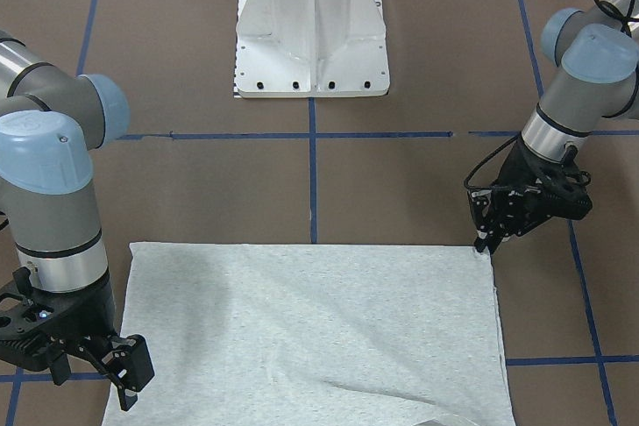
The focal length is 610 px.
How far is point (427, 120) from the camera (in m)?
1.023
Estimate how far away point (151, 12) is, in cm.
109.8
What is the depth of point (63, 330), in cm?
59.2
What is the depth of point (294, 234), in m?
0.920
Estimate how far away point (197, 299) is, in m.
0.857
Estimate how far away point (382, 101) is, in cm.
102.9
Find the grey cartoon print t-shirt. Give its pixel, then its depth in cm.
(287, 377), 80.9 cm
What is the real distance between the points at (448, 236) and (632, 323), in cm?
29.7
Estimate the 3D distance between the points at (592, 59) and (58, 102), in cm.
57.2
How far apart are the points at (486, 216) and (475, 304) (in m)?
0.126
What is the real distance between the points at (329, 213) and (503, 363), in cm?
34.5
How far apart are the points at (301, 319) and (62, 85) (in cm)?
40.9
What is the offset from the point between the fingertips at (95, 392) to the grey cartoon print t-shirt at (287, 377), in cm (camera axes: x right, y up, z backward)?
20.8, 0.1, -10.9
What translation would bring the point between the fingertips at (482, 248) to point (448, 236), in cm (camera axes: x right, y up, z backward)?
-4.8, 2.0, -2.3
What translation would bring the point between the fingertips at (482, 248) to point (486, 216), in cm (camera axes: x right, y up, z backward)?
-0.5, 4.2, 5.6
